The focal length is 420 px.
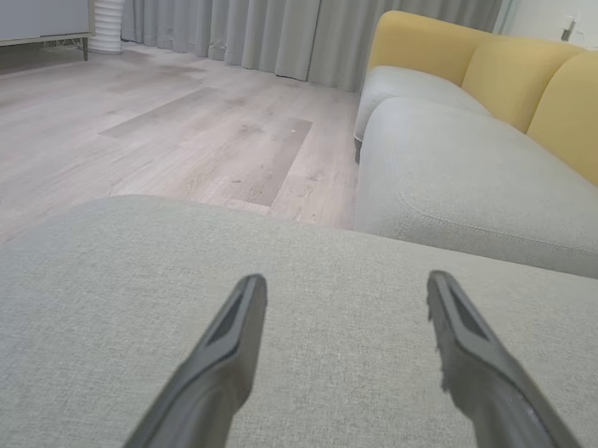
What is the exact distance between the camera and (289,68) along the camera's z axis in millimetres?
3857

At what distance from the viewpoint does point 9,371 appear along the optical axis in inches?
9.95

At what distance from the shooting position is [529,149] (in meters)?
1.13

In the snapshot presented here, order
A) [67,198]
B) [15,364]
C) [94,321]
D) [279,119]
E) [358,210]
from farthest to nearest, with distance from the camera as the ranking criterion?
[279,119], [67,198], [358,210], [94,321], [15,364]

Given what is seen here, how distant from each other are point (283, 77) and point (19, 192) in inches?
118.15

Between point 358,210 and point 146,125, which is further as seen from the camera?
point 146,125

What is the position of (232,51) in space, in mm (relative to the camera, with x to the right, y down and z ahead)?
(-582, -1535, 3856)

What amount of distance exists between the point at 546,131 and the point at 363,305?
1445 mm

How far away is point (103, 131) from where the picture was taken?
175.2cm

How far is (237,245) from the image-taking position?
0.41 meters

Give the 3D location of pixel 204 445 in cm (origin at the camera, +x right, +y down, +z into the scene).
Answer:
(-1.5, 3.6, 6.6)

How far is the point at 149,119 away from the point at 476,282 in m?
1.88

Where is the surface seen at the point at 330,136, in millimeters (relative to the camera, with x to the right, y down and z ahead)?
(174, -481, 2306)

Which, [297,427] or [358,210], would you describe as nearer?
[297,427]

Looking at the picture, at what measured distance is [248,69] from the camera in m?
3.86

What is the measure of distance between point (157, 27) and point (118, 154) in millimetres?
2822

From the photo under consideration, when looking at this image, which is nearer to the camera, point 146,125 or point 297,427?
point 297,427

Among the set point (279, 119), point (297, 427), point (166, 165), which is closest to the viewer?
point (297, 427)

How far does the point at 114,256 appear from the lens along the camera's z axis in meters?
0.37

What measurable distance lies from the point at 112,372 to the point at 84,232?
0.631 ft

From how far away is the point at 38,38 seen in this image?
94.16 inches

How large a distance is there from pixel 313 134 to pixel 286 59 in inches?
72.77

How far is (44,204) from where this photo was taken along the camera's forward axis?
3.825 ft
